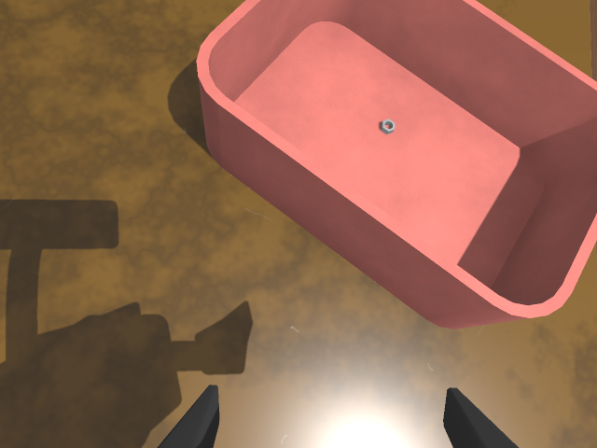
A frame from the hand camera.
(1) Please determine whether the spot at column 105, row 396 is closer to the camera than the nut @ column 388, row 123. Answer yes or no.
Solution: yes
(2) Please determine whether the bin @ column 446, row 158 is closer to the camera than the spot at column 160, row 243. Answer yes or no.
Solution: no
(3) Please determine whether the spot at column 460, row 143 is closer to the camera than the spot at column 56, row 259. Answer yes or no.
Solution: no
